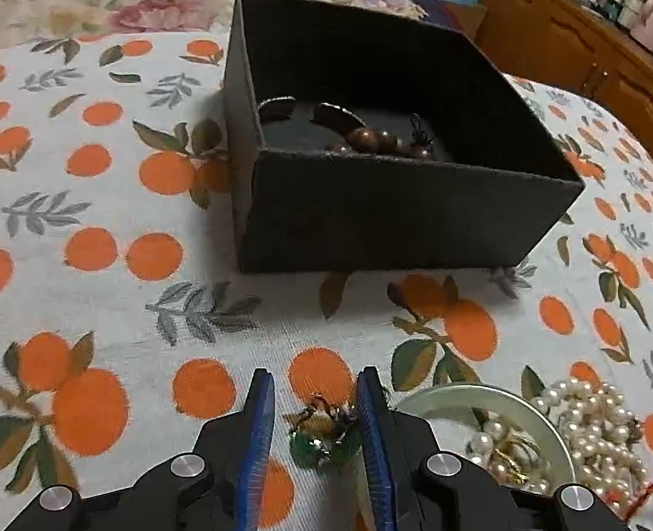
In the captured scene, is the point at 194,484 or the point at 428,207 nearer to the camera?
the point at 194,484

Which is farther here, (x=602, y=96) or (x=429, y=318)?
(x=602, y=96)

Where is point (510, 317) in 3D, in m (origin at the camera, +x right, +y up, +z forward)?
(0.079, -0.022, 0.177)

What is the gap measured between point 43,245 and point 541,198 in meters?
0.19

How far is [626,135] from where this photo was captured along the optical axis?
1.229ft

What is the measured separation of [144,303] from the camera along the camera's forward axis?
13.9cm

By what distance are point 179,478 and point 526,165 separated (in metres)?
0.18

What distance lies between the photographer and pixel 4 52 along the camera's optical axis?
20.7 cm

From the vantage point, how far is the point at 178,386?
126 mm

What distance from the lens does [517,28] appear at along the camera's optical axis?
1503mm

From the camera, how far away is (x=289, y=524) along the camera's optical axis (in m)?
0.11

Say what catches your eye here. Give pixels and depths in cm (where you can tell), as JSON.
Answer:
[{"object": "black open box", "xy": [390, 208], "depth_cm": 14.1}, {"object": "wooden dresser", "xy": [641, 99], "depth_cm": 107.2}, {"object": "pale jade bangle", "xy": [491, 407]}, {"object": "pearl necklace", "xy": [598, 429]}]

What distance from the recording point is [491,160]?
0.675 ft

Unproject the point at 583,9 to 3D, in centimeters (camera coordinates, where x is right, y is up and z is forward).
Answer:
(96.5, 95.7, 123.1)

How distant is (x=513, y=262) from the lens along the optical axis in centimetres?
18.9

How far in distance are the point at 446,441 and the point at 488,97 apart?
0.540ft

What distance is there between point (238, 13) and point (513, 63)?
176.9 centimetres

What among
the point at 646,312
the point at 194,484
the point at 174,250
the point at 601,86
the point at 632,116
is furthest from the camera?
the point at 601,86
